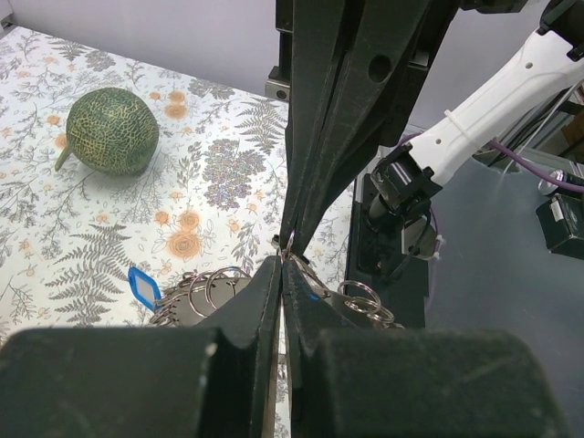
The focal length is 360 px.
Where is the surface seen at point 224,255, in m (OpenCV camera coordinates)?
(-0.085, 0.046, 0.507)

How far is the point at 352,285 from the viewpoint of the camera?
0.516 meters

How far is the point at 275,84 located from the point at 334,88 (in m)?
0.066

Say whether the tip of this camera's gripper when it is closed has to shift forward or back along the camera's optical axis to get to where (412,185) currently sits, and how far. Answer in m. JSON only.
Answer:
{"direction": "forward", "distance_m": 0.312}

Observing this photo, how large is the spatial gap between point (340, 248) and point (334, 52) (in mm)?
436

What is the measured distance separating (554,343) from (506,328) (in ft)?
0.253

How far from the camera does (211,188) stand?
1.866 feet

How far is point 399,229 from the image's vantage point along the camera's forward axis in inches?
22.14

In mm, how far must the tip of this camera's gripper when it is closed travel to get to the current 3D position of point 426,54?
114

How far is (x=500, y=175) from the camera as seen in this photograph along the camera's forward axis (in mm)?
734

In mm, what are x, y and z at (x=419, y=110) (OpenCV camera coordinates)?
(280, -232, 742)

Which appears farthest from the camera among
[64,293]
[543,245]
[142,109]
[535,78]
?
[543,245]

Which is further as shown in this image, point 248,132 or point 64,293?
point 248,132

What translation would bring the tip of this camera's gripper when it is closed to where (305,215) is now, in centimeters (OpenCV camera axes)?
(1.0, -2.1, 0.1)

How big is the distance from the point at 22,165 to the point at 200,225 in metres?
0.279

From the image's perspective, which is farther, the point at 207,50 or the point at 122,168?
the point at 207,50

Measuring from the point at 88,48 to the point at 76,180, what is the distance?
34.0 cm

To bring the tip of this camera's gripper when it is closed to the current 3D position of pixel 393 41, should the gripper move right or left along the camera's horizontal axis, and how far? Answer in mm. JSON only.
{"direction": "right", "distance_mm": 40}

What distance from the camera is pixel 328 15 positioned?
128 millimetres

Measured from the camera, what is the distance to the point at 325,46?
0.438 feet

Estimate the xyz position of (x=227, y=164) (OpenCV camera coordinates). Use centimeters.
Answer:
(-9.6, -9.7, 60.4)

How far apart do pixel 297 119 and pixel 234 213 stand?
0.416 meters

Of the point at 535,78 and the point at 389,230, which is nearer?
the point at 535,78

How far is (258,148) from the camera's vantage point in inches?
25.16

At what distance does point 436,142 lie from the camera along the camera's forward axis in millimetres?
457

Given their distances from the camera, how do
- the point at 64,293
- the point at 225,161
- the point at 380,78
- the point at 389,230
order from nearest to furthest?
the point at 380,78
the point at 64,293
the point at 389,230
the point at 225,161

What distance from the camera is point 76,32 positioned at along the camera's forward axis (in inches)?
28.56
